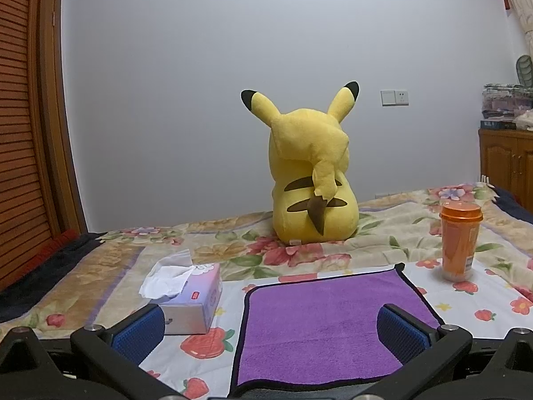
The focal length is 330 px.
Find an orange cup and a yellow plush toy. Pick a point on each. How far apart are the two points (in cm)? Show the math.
Orange cup: pixel (461, 218), depth ≈ 49.9 cm
Yellow plush toy: pixel (315, 206), depth ≈ 80.5 cm
Difference across the image ≈ 22.0 cm
Depth difference = 80.5 − 49.9 = 30.6 cm
Total distance = √(difference across the image² + depth difference²) = √(22.0² + 30.6²) = 37.7 cm
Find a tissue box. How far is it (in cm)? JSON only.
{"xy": [189, 312], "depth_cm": 47.1}
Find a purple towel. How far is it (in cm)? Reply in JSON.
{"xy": [310, 333], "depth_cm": 45.4}
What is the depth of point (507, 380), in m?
0.06
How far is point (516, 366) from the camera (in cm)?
7.6
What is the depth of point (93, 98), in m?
1.67
